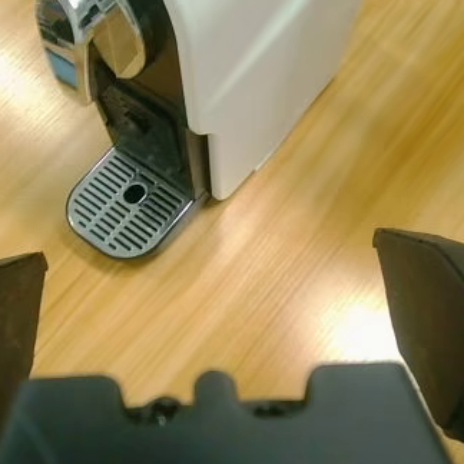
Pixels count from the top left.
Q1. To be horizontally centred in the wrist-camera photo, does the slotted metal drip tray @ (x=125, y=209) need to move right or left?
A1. right

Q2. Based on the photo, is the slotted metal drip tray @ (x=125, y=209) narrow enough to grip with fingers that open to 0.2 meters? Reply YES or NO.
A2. YES

